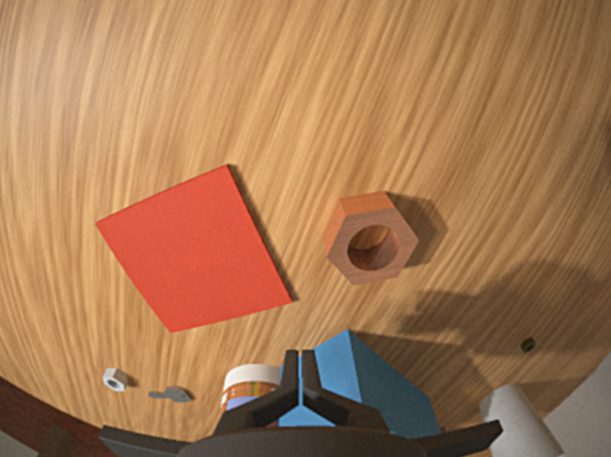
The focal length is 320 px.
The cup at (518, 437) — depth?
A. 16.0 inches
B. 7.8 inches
B.
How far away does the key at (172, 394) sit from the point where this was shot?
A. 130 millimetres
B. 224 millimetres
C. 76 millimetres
B.
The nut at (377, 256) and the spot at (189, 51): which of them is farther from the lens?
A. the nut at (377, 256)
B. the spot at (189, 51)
A.
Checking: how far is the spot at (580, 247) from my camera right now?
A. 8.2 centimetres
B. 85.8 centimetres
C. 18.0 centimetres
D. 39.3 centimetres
C.
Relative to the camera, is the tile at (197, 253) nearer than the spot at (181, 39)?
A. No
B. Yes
A.
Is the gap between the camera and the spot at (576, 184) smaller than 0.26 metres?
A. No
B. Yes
B.
